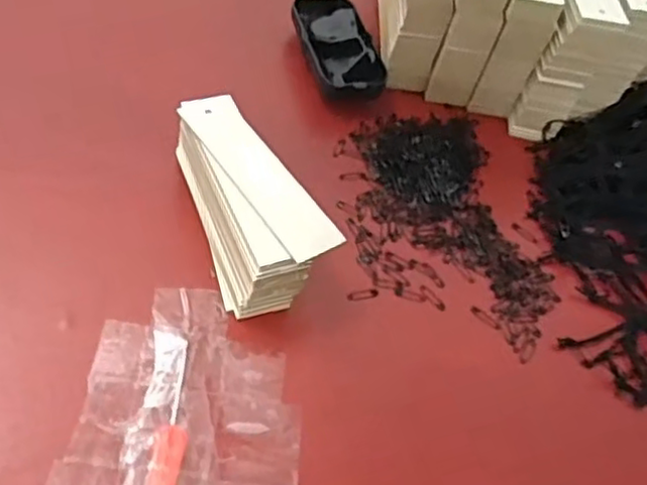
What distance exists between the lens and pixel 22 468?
0.307 metres

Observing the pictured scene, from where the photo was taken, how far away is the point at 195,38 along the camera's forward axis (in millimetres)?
568

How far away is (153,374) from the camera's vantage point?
13.70 inches

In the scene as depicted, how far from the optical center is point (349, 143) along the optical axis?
0.483 metres

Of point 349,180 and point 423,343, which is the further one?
point 349,180

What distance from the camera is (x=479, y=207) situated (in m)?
0.470

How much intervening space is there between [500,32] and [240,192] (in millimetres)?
234

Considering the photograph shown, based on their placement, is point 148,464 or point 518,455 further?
point 518,455

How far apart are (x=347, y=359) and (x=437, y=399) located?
5.2cm

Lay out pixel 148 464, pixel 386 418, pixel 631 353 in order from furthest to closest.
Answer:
pixel 631 353 > pixel 386 418 > pixel 148 464

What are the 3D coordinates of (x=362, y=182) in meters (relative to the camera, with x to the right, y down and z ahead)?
(0.026, -0.041, 0.462)

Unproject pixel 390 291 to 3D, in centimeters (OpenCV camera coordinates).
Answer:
(3.9, 2.9, 41.3)

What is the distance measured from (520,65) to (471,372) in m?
0.233

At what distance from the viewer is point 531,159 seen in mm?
510

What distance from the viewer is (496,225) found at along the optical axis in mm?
465

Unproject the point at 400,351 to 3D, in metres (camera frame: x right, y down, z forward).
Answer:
(0.042, 0.060, 0.391)

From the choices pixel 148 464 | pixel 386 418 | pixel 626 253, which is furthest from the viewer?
pixel 626 253

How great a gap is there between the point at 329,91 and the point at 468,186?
0.125 metres

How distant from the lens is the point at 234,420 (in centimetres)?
34.4

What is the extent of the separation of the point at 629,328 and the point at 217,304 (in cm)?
24.3

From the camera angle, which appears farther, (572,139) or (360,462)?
(572,139)

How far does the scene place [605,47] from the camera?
1.533 ft

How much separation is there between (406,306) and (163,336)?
14.3 centimetres
